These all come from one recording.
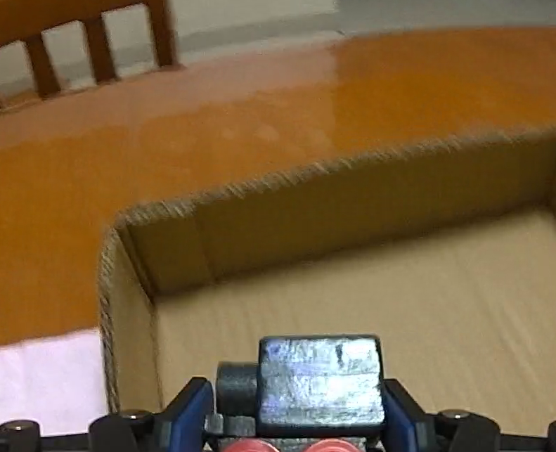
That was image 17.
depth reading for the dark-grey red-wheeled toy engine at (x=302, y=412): 12.8 centimeters
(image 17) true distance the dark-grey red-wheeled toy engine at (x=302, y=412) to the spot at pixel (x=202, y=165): 25.3 centimeters
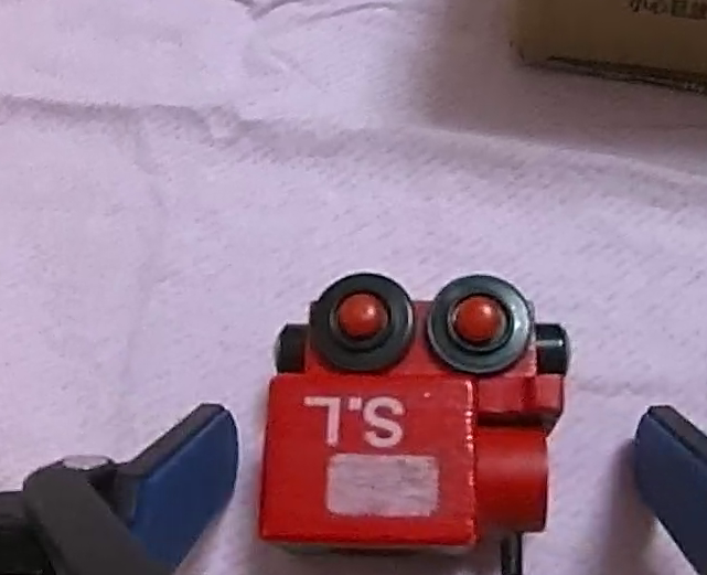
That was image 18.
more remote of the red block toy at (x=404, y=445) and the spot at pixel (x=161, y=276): The spot at pixel (x=161, y=276)
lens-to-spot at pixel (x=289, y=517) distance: 13.0 centimeters
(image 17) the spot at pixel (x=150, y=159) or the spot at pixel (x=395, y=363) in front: The spot at pixel (x=395, y=363)
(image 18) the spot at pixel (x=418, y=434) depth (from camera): 13.4 centimeters
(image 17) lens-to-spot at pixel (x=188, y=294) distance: 26.8 centimeters
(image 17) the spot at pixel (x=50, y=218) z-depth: 33.4 centimeters
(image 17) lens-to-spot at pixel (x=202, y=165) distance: 35.8 centimeters
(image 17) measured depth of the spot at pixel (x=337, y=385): 13.3 centimeters
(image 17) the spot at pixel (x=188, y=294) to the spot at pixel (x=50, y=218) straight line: 13.4 centimeters
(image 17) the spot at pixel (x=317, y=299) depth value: 26.2 centimeters
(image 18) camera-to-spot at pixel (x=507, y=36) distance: 21.1 centimeters
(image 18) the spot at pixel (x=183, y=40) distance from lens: 22.2 centimeters
